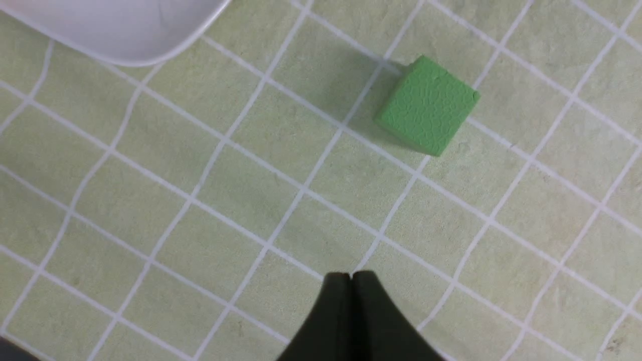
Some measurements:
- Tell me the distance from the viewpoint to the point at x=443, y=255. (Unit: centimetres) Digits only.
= 25.6
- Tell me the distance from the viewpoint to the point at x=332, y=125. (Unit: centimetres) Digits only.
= 24.7
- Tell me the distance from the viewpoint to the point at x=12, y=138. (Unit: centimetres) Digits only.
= 24.1
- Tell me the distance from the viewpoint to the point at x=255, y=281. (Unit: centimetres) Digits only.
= 25.3
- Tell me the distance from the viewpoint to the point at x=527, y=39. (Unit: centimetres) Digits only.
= 24.6
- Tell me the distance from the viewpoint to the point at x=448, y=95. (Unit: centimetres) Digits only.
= 21.3
